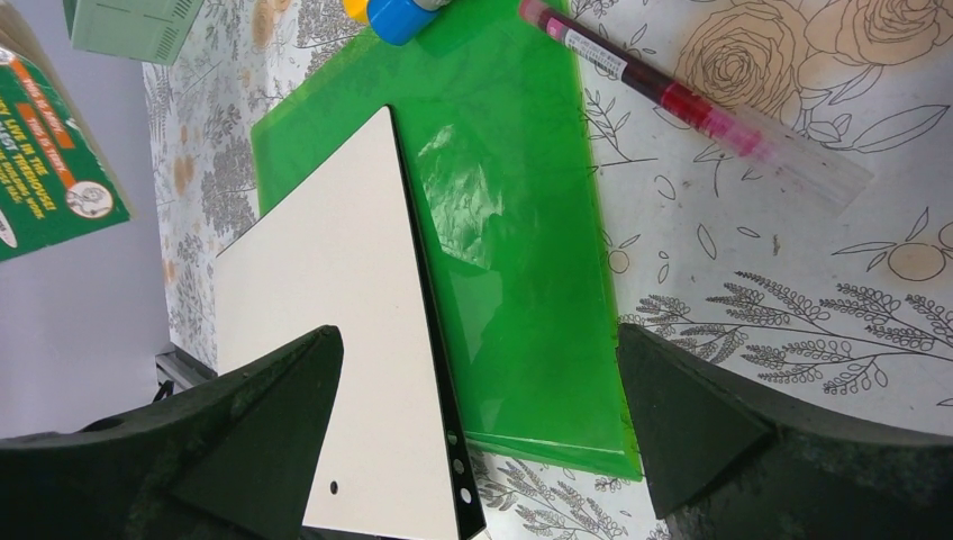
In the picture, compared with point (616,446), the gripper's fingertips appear higher.
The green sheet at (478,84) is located 13.8 centimeters from the end effector's fingertips.
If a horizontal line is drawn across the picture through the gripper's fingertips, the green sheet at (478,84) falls above it.
